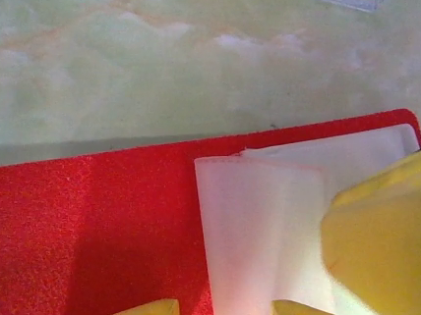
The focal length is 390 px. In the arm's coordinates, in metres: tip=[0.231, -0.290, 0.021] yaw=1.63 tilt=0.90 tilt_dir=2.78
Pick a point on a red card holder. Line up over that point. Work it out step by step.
Red card holder: pixel (53, 234)
Spot straight below the gripper: (210, 295)
Error right in the image ≈ -0.040 m
Error up in the image ≈ 0.012 m
Image right, in the arm's axes = (cos(yaw), sin(yaw)) = (cos(1.63), sin(1.63)) = (-0.059, 0.998)
Image up, in the arm's axes = (-sin(yaw), cos(yaw)) = (-0.998, -0.059)
Move = error right · image right + error up · image up = -0.040 · (-0.059, 0.998) + 0.012 · (-0.998, -0.059) = (-0.010, -0.041) m
Goal = tip + move = (0.231, -0.290) + (-0.010, -0.041) = (0.221, -0.331) m
Length of the move = √((-0.010)² + (-0.041)²) = 0.042 m
Lined up before moving (within 0.02 m)? 0.042 ≥ 0.02, so no
